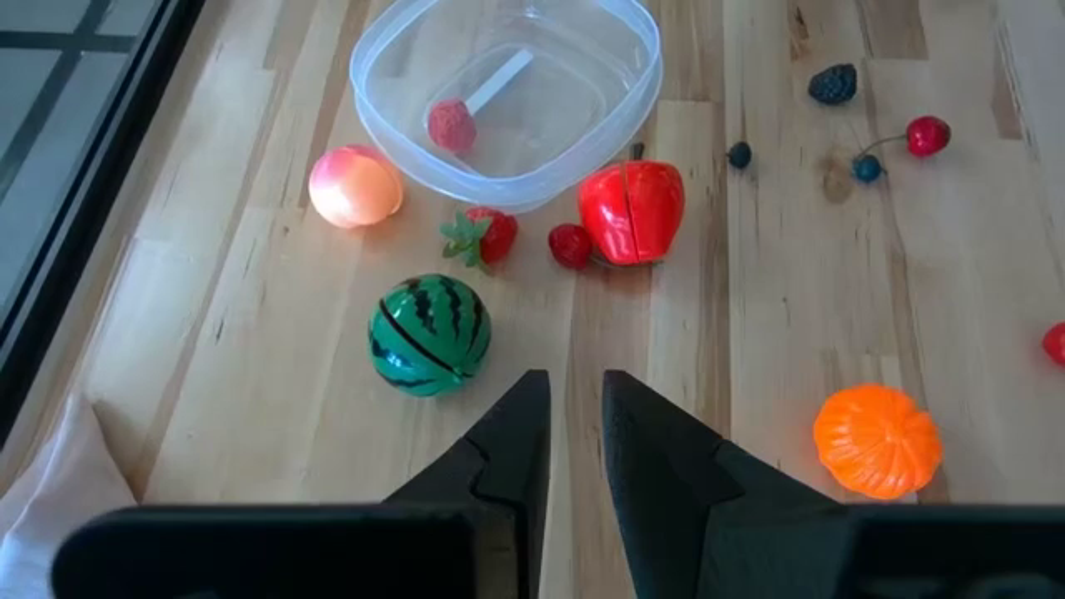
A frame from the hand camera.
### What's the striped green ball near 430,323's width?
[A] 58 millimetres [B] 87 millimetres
[A] 58 millimetres

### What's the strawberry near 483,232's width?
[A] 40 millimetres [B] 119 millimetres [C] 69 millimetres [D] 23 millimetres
[A] 40 millimetres

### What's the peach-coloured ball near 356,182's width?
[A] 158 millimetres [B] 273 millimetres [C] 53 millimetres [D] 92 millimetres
[C] 53 millimetres

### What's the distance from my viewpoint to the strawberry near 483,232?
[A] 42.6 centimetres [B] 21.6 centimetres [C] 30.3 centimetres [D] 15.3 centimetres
[C] 30.3 centimetres

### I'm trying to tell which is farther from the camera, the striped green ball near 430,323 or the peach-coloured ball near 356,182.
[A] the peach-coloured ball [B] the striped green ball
[A] the peach-coloured ball

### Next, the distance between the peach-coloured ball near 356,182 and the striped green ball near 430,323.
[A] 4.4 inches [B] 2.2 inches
[A] 4.4 inches

